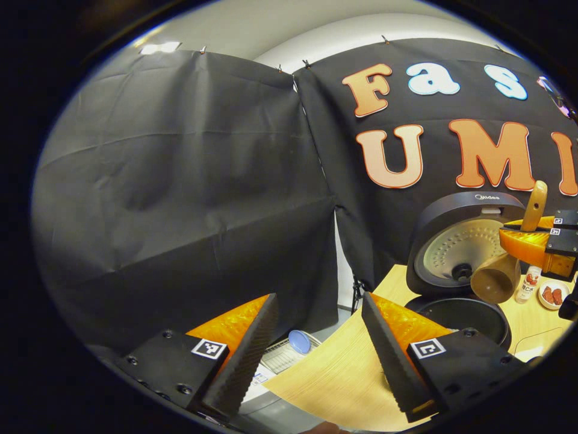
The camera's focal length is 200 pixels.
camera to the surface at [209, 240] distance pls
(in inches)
Roughly 23.4 inches.
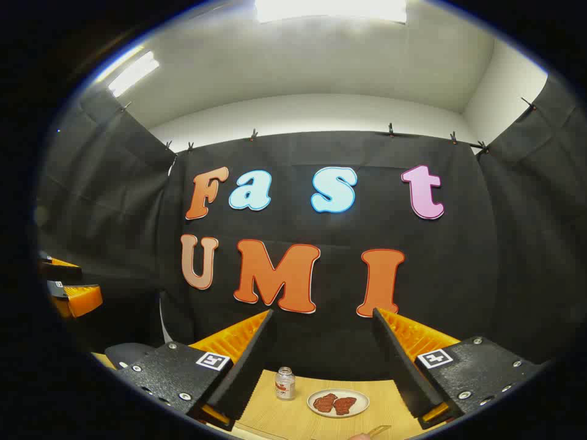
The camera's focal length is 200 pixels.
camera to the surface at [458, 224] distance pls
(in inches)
Roughly 23.7 inches.
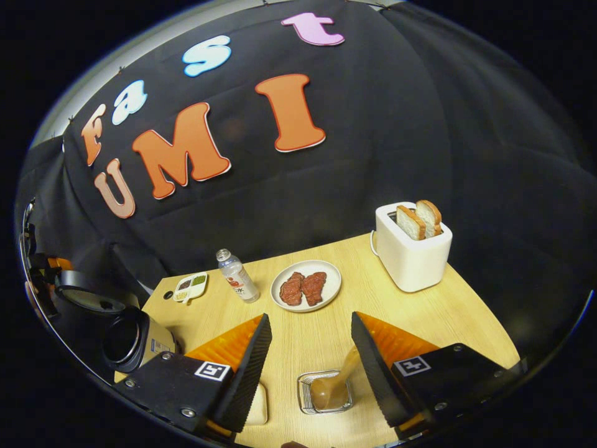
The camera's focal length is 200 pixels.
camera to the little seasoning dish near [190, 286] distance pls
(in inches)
Roughly 26.7 inches.
